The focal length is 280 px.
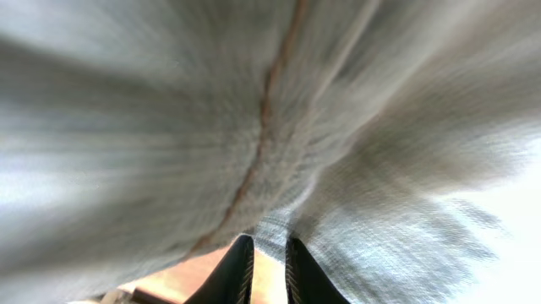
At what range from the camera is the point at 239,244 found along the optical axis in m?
0.084

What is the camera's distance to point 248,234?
0.125 m

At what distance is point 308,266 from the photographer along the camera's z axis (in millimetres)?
71

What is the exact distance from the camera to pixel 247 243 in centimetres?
8.6

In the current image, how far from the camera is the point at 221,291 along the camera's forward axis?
5.9 cm

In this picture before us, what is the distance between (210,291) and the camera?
0.192 feet

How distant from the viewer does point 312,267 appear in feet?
0.231
